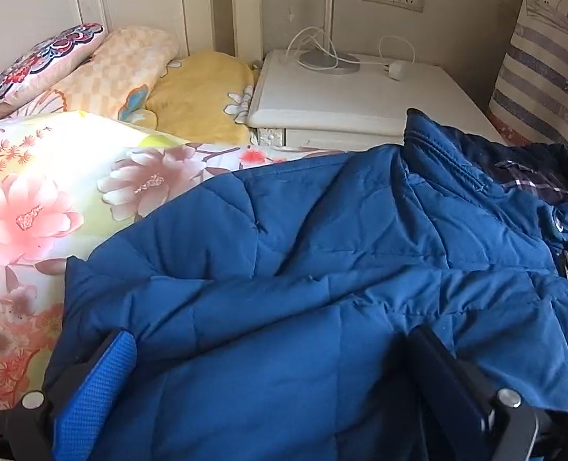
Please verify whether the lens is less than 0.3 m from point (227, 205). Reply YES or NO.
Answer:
YES
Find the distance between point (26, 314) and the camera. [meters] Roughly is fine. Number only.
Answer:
0.13
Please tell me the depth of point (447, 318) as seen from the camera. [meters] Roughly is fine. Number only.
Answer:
0.12
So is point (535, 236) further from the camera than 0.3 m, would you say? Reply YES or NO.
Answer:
NO
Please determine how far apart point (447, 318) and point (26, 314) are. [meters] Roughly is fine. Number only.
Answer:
0.21
